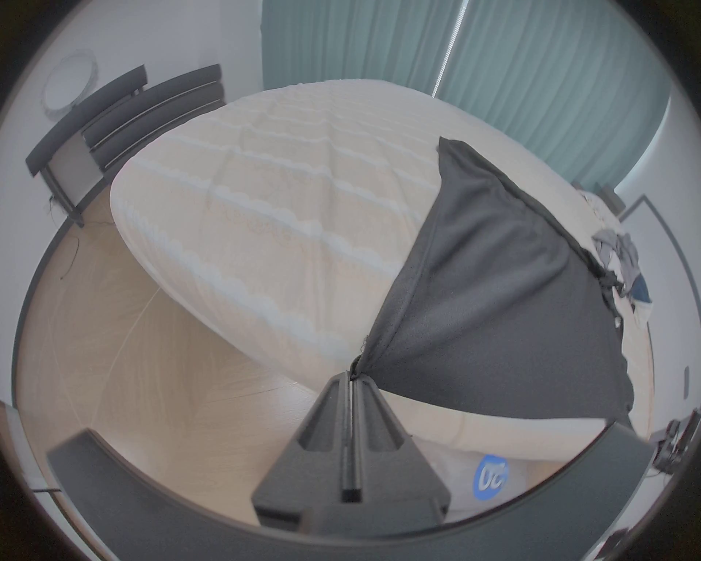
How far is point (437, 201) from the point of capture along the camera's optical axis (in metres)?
0.198

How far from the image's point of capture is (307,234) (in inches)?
6.08

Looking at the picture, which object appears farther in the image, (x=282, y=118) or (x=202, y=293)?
(x=282, y=118)

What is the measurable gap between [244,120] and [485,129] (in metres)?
0.963

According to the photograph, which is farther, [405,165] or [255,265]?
[405,165]

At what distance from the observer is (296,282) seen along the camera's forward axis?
0.445 feet

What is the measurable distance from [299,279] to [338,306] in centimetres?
3.5

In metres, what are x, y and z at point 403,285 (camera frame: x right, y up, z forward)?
(0.041, -0.004, 0.139)

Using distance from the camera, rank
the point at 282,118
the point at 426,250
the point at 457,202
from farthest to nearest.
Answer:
the point at 282,118 → the point at 457,202 → the point at 426,250

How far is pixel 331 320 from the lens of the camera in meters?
0.128

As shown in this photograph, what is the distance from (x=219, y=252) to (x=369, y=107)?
48.5 cm

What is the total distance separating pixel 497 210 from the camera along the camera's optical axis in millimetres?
203

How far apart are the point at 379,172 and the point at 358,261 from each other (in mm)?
136

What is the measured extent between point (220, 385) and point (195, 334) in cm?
17.4

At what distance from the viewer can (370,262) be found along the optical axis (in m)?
0.152

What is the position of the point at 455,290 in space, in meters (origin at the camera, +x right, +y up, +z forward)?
(0.088, -0.009, 0.145)

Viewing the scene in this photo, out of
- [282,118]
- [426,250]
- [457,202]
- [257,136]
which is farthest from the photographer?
[282,118]

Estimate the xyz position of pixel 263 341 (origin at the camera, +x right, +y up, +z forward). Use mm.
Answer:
(-63, -45, 128)

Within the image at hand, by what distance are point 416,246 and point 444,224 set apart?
0.154 ft

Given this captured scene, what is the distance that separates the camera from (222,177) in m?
0.174

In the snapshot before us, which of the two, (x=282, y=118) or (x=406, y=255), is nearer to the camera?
(x=406, y=255)

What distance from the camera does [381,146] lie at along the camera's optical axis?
0.251m

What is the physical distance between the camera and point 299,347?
0.405 ft
